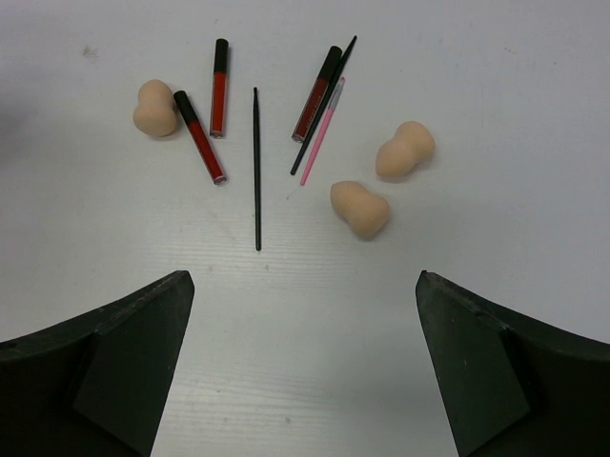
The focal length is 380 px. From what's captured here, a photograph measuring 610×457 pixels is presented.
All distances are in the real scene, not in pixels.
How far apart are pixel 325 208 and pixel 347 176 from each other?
3.7 cm

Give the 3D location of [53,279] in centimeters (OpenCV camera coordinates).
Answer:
(-23.3, 4.9, 35.0)

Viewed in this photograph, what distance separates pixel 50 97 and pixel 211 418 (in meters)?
0.358

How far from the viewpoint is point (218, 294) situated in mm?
338

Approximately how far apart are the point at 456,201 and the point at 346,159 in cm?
10.7

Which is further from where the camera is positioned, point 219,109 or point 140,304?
point 219,109

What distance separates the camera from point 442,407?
1.013 ft

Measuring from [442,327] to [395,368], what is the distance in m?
0.219

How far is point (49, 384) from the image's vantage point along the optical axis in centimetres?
6.8

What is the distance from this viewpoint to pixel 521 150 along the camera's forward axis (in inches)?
13.66

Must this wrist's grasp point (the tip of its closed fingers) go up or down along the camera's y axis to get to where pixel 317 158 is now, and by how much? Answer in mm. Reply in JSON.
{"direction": "up", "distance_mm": 86}

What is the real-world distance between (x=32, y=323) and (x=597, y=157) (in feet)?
1.779

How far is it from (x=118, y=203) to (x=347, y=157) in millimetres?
224

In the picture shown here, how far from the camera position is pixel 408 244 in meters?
0.337

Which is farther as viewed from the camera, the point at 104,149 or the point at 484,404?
the point at 104,149

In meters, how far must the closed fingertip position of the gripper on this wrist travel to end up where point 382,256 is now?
0.200

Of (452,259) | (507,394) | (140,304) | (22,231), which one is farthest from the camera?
(22,231)

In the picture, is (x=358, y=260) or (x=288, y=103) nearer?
(x=358, y=260)

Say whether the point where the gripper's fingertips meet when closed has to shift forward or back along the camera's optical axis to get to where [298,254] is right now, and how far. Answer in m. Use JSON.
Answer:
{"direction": "forward", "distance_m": 0.192}

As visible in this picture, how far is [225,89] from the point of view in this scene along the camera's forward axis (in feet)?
1.236

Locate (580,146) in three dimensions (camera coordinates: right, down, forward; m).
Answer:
(0.259, -0.075, 0.344)

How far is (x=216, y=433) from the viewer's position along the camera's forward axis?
31.5cm

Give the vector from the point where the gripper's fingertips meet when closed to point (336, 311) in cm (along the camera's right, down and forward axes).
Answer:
(3.1, 5.3, 18.0)

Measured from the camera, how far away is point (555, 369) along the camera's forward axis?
0.213ft

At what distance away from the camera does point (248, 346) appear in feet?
1.076

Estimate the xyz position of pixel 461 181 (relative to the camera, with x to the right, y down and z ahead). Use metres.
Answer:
(0.148, -0.042, 0.345)

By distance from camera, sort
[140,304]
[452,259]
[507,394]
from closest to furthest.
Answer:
[507,394] < [140,304] < [452,259]
